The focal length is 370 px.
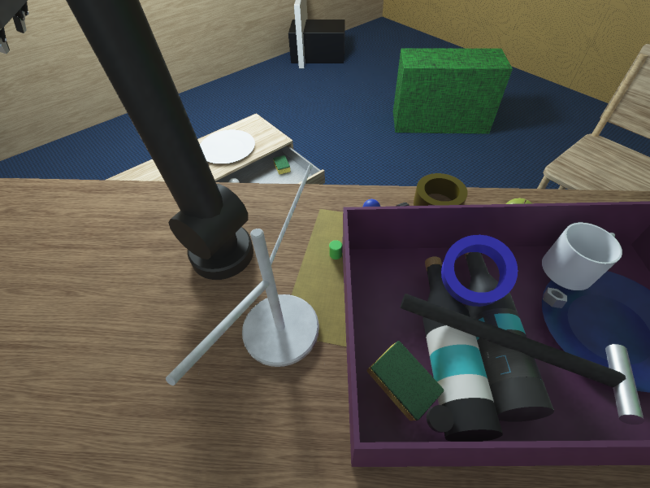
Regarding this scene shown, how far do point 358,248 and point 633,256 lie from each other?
549 mm

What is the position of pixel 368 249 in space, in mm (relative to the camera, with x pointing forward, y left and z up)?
(777, -91, -11)

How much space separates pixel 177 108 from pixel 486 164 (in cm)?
217.0

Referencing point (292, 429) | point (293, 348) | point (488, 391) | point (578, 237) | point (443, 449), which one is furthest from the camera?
point (578, 237)

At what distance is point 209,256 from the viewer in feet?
2.221

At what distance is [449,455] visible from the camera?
1.528 feet

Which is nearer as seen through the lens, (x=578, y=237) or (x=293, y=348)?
(x=293, y=348)

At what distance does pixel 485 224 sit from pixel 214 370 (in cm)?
56.2

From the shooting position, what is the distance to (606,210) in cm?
69.0

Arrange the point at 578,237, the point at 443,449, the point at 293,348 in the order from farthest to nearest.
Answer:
the point at 578,237
the point at 293,348
the point at 443,449

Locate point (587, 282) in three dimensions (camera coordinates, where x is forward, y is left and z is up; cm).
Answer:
(65.6, -46.1, -6.8)

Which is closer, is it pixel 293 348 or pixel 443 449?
pixel 443 449

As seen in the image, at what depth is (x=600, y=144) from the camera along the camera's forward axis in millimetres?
1664

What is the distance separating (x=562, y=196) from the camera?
0.867m

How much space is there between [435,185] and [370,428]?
1.790 feet

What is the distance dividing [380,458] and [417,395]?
0.096 m

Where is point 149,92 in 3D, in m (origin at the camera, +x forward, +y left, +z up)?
(0.488, 0.229, 0.198)

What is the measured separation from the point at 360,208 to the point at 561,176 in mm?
1263

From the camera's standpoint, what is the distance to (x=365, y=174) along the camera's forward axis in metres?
2.277

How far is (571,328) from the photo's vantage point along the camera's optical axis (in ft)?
2.128

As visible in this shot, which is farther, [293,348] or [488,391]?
[293,348]

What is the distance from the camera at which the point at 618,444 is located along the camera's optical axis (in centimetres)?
43.3

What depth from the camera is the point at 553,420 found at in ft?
1.833
